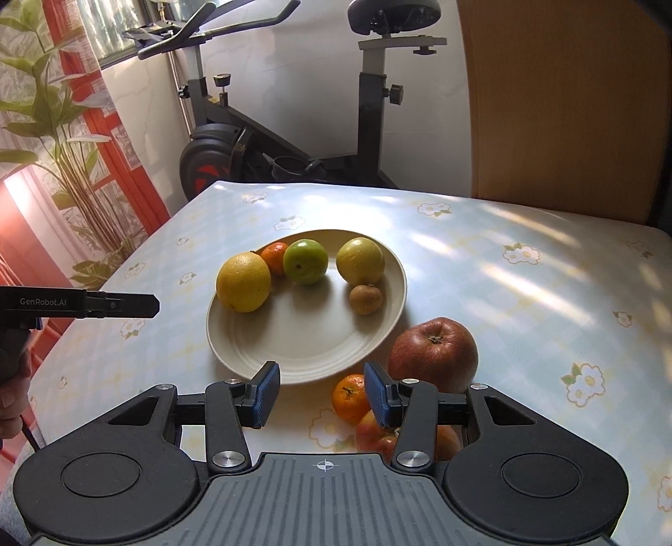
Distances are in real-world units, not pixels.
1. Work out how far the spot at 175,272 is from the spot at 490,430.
roughly 45.4cm
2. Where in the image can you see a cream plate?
302,353
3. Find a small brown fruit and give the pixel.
365,299
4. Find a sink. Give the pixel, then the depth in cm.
not in view
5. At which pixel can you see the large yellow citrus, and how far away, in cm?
242,282, 29.7cm
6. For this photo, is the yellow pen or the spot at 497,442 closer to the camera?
not found
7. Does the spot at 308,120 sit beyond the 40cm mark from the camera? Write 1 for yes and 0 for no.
1
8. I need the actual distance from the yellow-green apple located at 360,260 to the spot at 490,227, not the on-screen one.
roughly 18.7cm
